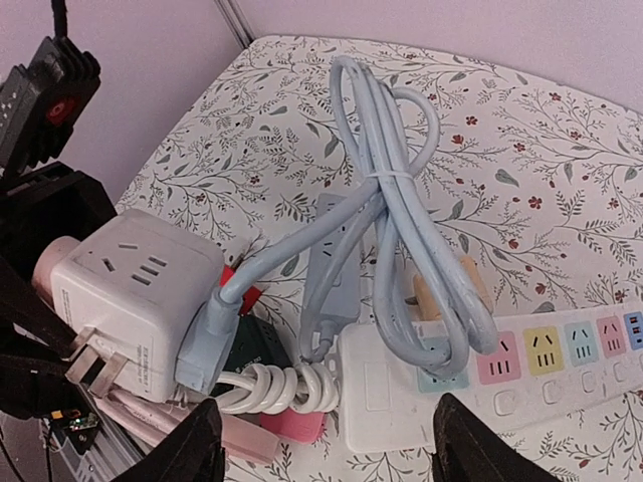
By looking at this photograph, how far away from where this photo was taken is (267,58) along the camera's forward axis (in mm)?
606

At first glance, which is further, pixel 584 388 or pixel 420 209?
pixel 584 388

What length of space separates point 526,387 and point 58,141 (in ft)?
0.946

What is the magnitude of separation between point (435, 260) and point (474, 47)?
0.477 m

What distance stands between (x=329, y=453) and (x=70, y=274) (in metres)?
0.287

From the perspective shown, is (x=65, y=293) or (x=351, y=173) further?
(x=351, y=173)

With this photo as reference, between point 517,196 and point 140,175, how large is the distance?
0.603 metres

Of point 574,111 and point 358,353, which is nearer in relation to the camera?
point 358,353

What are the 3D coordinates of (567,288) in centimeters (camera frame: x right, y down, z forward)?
(24.7, 5.0, 28.4)

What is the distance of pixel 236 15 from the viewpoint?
24.58 inches

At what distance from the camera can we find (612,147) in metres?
0.327

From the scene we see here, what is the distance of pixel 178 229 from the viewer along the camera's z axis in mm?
146

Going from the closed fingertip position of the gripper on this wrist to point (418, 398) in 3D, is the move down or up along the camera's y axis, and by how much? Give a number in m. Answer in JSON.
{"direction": "down", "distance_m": 0.038}

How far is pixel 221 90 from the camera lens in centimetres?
60.1

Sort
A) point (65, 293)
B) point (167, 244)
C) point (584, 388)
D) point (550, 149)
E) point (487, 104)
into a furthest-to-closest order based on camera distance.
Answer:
point (487, 104) → point (550, 149) → point (584, 388) → point (167, 244) → point (65, 293)

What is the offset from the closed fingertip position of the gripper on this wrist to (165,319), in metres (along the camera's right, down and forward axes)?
(-0.053, -0.026, 0.010)

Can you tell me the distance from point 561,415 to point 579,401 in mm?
18

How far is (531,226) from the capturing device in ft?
1.064

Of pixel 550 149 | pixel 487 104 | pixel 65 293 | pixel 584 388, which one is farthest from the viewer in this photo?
pixel 487 104

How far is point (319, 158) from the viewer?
44.7 cm

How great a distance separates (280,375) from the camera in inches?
6.65

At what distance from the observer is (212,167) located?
1.658 ft

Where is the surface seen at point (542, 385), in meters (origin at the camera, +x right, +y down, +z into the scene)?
(0.144, 0.096, 0.180)

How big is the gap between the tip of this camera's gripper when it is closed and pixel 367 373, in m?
0.096

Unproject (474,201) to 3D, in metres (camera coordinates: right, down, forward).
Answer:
(0.170, -0.043, 0.357)

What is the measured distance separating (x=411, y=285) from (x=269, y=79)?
445 mm

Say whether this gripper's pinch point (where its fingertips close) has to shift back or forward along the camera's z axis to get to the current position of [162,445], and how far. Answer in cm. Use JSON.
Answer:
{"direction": "back", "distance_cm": 2.8}
